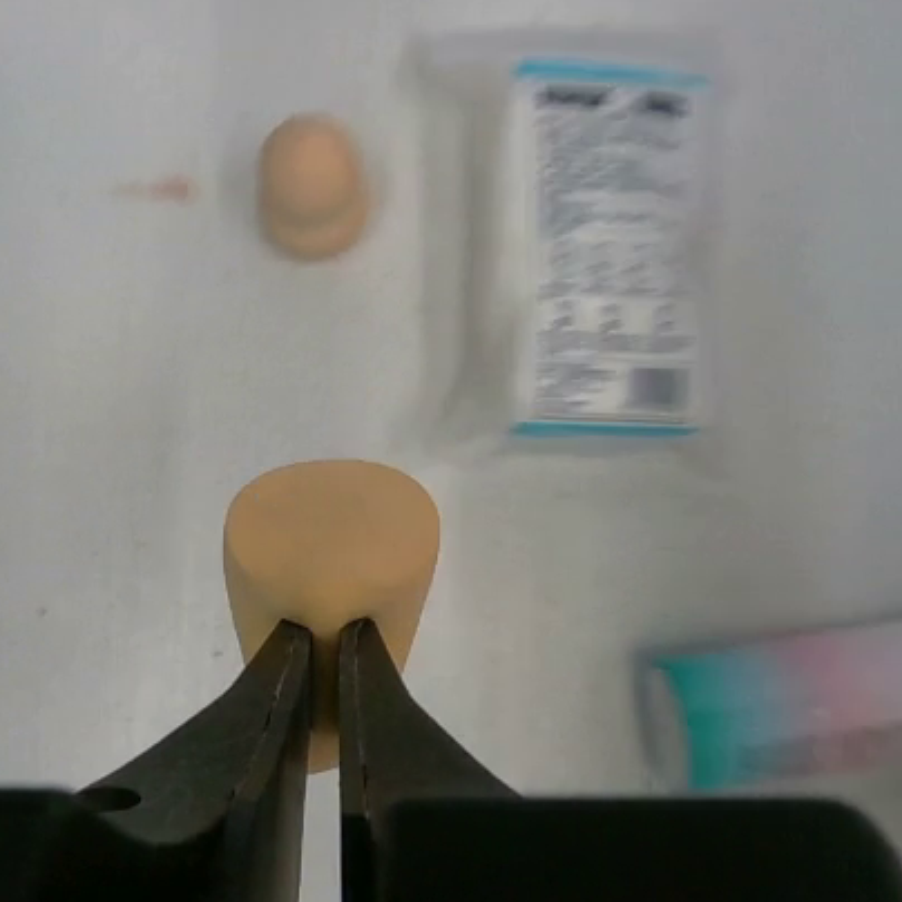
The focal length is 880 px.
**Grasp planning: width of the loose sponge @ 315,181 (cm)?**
3.8

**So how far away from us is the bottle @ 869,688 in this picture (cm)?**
26.7

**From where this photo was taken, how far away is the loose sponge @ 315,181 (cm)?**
27.8

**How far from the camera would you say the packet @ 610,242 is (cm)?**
27.2

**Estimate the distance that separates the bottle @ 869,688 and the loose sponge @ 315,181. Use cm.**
23.5

